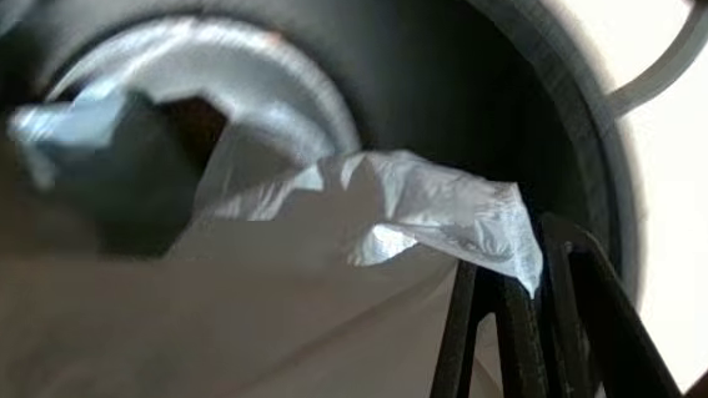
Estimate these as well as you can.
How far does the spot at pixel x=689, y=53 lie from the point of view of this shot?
Approx. 60.4 cm.

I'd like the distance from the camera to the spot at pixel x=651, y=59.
Approx. 59.6 cm.

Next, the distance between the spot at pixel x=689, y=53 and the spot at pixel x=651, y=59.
Approx. 3.5 cm.

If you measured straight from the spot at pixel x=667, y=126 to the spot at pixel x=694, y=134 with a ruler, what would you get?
Approx. 2.6 cm.

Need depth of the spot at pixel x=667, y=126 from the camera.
Approx. 60.7 cm.

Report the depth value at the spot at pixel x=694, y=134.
Approx. 61.2 cm.

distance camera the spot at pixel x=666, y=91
Approx. 60.3 cm.

